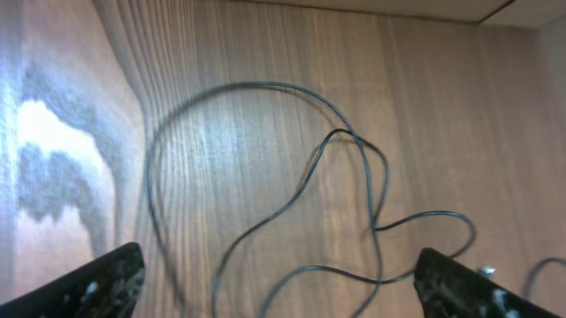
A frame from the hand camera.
extra camera distance the spot at (497, 246) compared to the spot at (250, 161) ... 6.5 cm
range offset the spot at (296, 298) behind the spot at (81, 261) ... 4.2 cm
the spot at (98, 43) z distance from camera ... 27.5 cm
the spot at (232, 215)-the spot at (427, 268) closer to camera ... The spot at (427, 268)
the spot at (98, 43)–the spot at (81, 261) distance ... 20.3 cm
